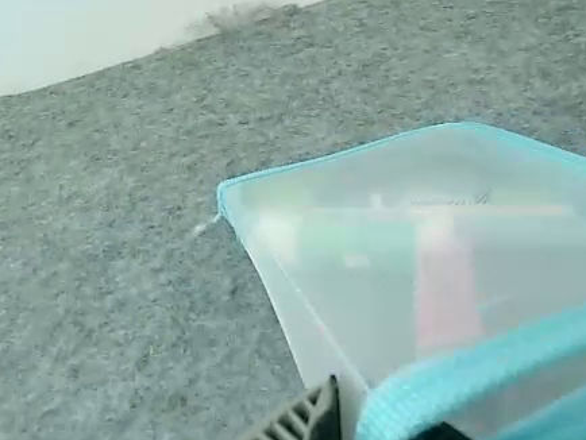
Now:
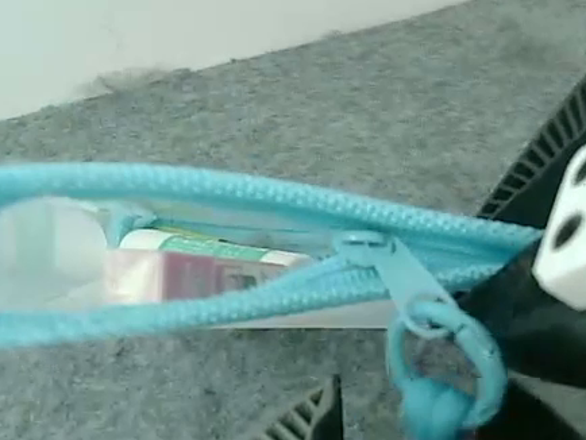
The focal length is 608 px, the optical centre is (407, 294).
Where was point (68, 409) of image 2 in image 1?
[185, 345]
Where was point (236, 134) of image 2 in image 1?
[346, 69]
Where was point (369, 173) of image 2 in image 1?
[486, 106]
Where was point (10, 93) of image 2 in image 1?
[123, 35]
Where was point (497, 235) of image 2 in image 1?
moved
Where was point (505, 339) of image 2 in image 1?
moved
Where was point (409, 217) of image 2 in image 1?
moved
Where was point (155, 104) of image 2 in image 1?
[263, 42]
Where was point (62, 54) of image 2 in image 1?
out of view
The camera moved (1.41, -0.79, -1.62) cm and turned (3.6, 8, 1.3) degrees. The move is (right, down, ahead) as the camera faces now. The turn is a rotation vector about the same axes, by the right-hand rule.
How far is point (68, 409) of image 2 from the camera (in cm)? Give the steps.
Same point in image 1: (185, 345)
Lens distortion: small
Without the rotation = (185, 345) rotated by (-3.6, -8, -1.3) degrees = (82, 395)
Parallax in x = 82 - 68 = 14 px
Pixels from centre = 82 - 407 = -325 px
Depth = (focal length * move right - pixels from centre * move ahead) / parallax = (608 * 1.41 - (-325) * (-1.62)) / 14 = (857.28 - 526.5) / 14 = 330.78 / 14 = 23.6 cm
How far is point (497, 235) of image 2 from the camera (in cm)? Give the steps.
Same point in image 1: it moved, so can't triangulate
Estimated depth ~ 12.2 cm
